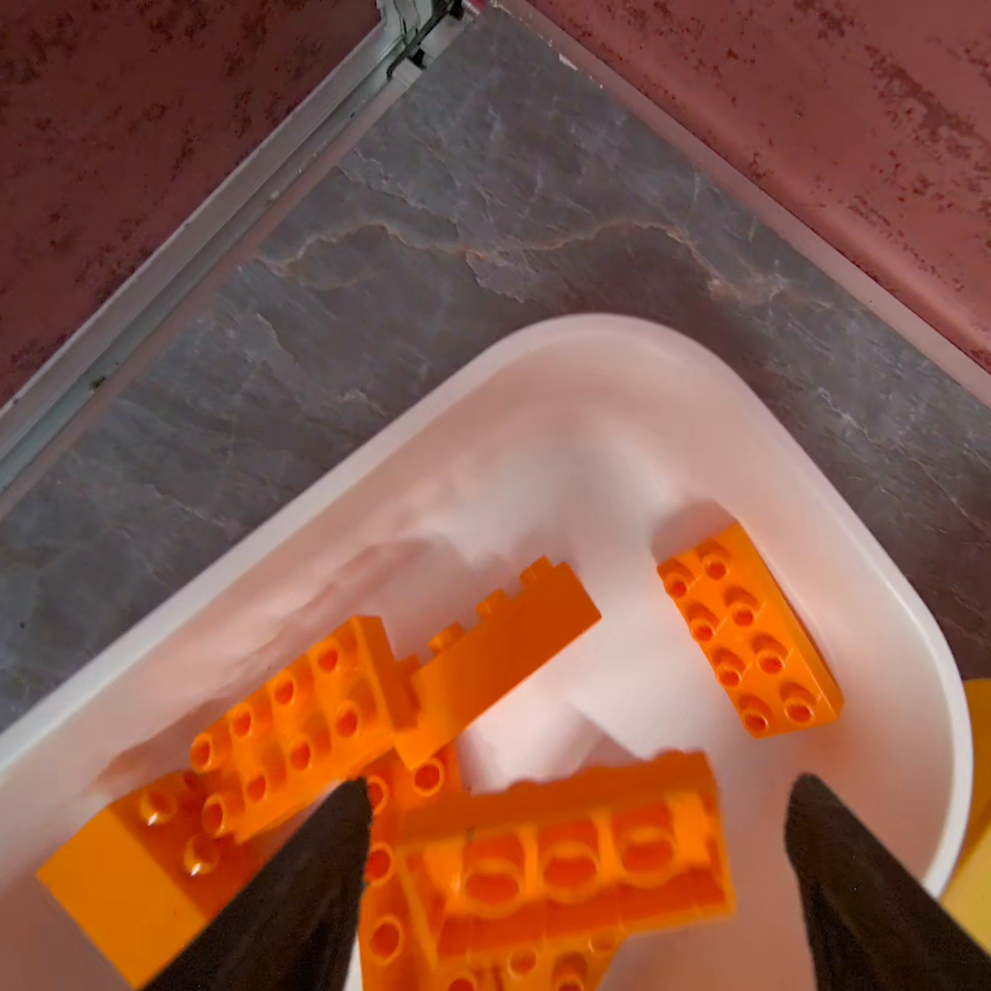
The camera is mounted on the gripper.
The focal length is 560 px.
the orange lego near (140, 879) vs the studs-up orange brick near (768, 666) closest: The orange lego.
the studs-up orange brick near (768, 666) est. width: 3.2 cm.
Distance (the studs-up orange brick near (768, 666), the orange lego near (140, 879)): 17.2 cm.
